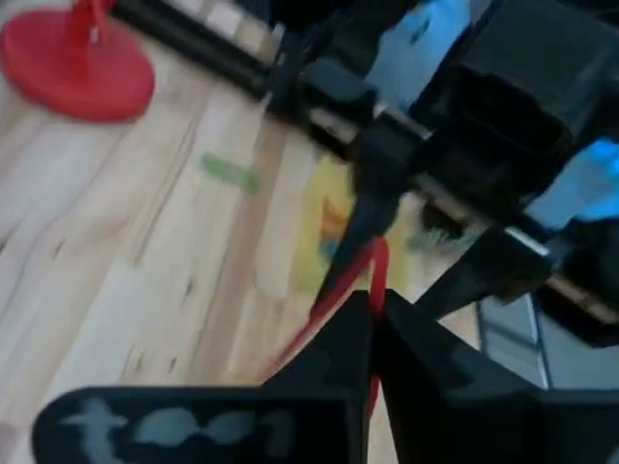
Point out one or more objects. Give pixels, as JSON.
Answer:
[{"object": "red band", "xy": [379, 273]}]

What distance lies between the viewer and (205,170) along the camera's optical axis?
1.681 feet

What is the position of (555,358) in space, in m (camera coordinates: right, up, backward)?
(1.344, -0.695, -2.172)

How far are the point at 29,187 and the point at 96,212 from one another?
0.189 feet

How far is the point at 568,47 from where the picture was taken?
12.6 cm

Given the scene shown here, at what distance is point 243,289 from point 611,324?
351 mm

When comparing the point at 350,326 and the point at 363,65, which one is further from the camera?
the point at 363,65

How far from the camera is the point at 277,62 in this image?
2.164 ft

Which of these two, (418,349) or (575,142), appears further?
(575,142)

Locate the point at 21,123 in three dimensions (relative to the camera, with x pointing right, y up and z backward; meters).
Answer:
(-0.280, 0.106, -0.426)

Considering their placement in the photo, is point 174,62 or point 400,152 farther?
point 174,62

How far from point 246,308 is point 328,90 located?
0.30 metres

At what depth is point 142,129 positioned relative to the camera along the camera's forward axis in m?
0.50

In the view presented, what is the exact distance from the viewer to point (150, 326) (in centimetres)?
38.8

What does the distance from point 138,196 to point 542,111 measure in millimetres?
408

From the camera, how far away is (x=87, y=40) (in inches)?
18.50

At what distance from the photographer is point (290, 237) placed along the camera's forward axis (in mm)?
526

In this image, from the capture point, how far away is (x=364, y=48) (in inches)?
20.84
